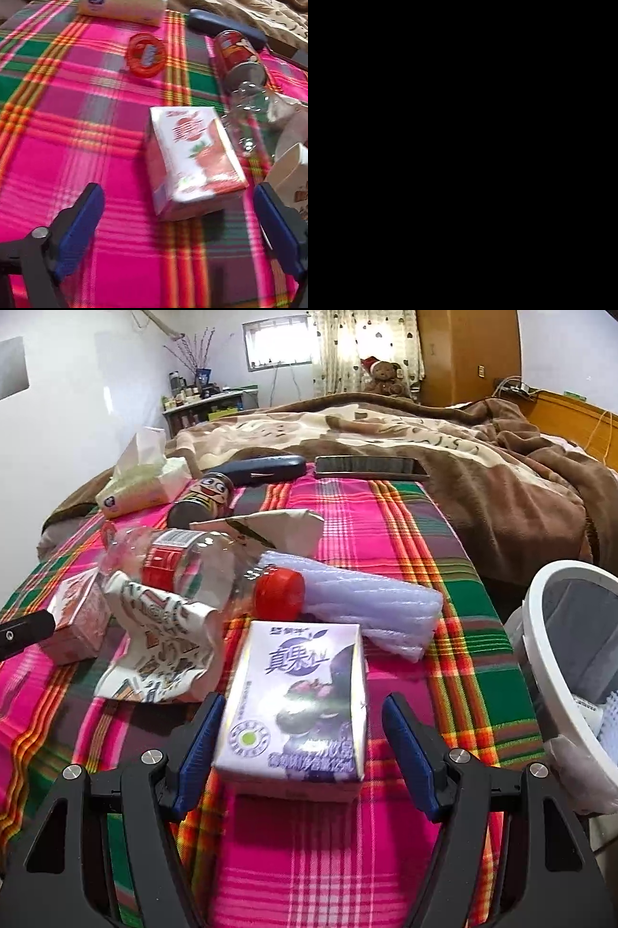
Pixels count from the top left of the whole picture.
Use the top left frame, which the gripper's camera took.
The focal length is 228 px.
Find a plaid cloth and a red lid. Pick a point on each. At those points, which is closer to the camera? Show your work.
Plaid cloth: pixel (35, 142), depth ≈ 14.4 cm
Red lid: pixel (145, 53), depth ≈ 22.0 cm
Depths: 14.4 < 22.0
Answer: plaid cloth
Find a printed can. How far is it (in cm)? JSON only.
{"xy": [239, 49], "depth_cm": 24.5}
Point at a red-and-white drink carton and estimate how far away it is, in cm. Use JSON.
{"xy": [193, 156], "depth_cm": 13.9}
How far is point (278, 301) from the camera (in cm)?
11.2
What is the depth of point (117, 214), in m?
0.132
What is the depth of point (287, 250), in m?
0.070
